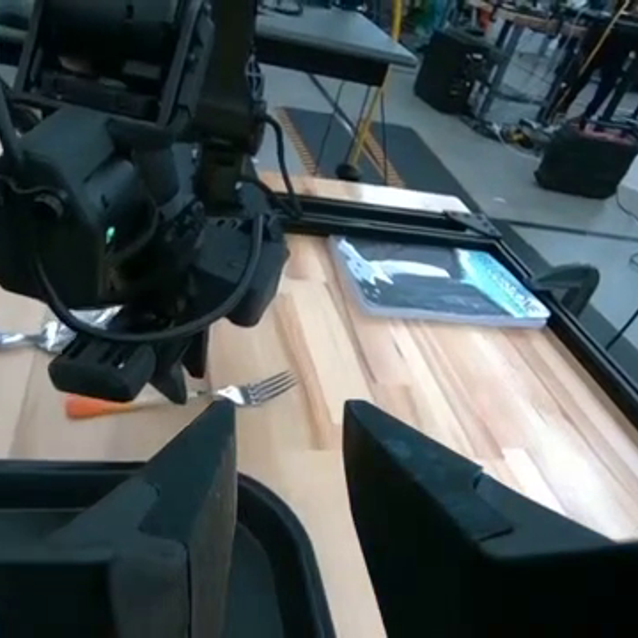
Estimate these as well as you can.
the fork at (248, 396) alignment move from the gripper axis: 0.3 in to the left; 6.3 in down.
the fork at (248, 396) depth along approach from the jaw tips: 12.3 in.
